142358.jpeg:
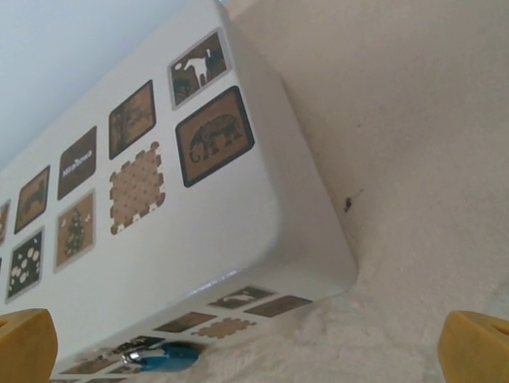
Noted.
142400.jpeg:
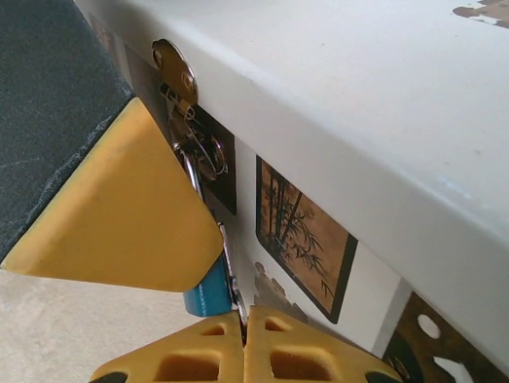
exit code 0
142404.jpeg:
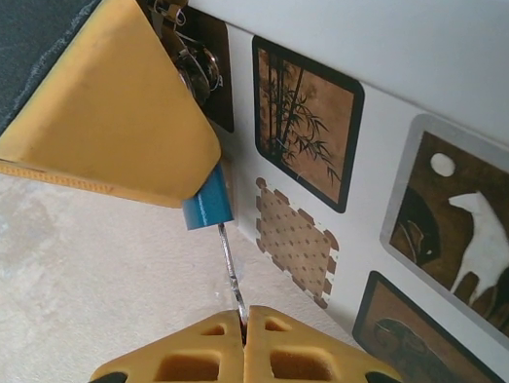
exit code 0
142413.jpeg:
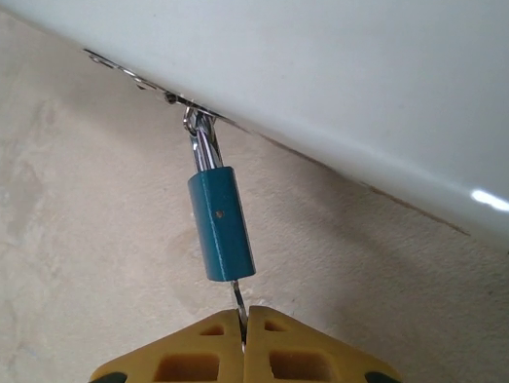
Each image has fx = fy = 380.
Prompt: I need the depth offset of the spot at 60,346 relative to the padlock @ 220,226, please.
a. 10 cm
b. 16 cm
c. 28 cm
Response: a

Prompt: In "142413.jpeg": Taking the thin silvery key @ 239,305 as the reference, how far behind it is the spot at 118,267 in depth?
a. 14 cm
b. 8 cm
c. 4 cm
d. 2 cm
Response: b

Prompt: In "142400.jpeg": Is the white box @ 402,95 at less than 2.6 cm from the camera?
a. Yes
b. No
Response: b

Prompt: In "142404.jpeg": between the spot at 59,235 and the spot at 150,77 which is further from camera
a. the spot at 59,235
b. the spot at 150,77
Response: a

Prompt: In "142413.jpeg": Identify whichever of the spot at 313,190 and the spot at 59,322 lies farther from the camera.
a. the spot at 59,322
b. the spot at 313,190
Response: a

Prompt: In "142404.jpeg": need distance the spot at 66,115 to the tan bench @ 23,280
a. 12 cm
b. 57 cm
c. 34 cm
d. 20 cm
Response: d

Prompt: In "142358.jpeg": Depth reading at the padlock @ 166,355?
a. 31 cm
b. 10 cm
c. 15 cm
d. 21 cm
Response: d

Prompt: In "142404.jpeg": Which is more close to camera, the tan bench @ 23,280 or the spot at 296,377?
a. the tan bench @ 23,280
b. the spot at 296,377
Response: b

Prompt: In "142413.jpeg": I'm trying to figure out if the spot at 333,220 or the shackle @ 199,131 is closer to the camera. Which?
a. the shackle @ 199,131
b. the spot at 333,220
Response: a

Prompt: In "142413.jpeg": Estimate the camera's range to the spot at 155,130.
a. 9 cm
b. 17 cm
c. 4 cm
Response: b

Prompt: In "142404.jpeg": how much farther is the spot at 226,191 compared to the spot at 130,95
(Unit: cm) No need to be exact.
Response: 3 cm

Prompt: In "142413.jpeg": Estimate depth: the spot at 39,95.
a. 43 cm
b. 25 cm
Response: b

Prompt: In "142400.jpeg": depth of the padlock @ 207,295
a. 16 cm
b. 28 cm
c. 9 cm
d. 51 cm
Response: c

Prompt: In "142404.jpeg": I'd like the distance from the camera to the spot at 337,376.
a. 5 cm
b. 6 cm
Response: b

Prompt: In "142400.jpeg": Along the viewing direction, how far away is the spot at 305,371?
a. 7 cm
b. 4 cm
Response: a

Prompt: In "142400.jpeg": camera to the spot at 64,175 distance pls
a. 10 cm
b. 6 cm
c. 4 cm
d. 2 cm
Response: b

